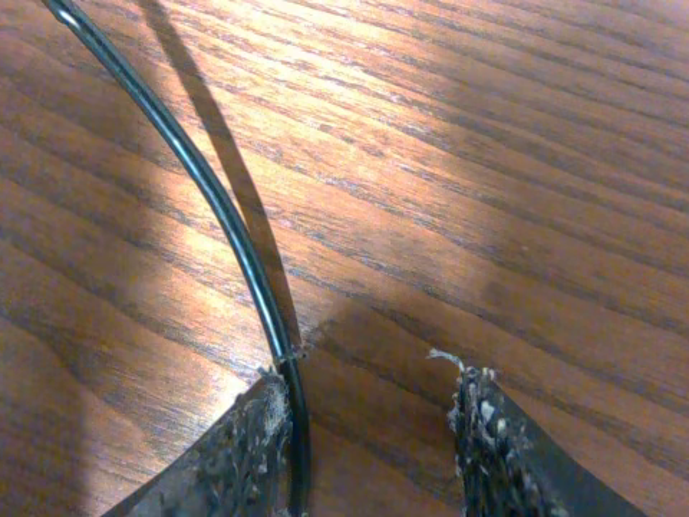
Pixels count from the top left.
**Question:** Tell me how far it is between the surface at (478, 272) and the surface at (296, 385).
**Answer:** I get 0.05 m.

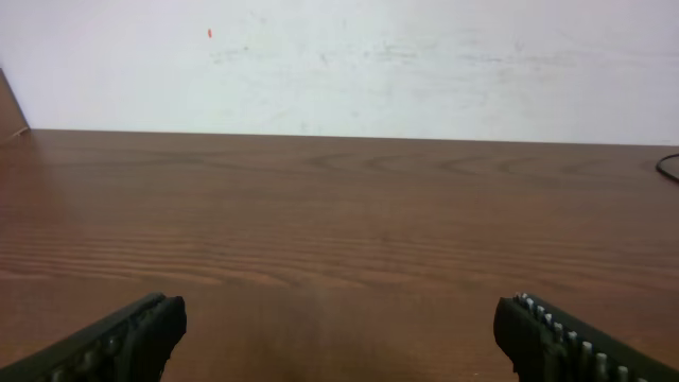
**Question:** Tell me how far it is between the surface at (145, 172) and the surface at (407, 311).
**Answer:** I get 0.41 m.

